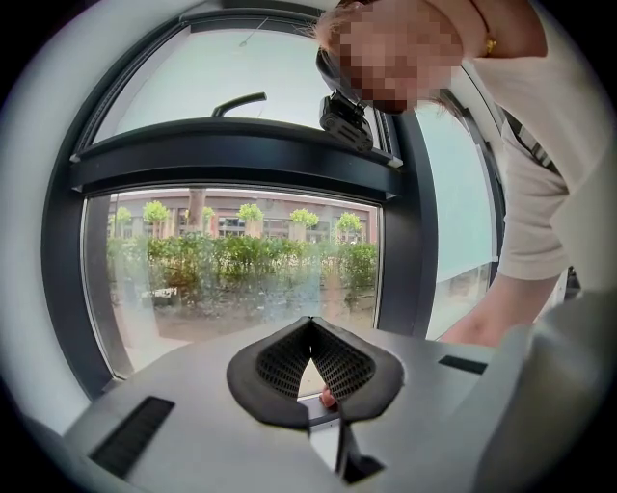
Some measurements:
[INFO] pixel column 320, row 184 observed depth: 29.8 cm
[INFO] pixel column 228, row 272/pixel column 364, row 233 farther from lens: pixel column 364, row 233
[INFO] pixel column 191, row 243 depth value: 27.0 cm
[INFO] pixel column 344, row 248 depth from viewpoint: 37.2 cm
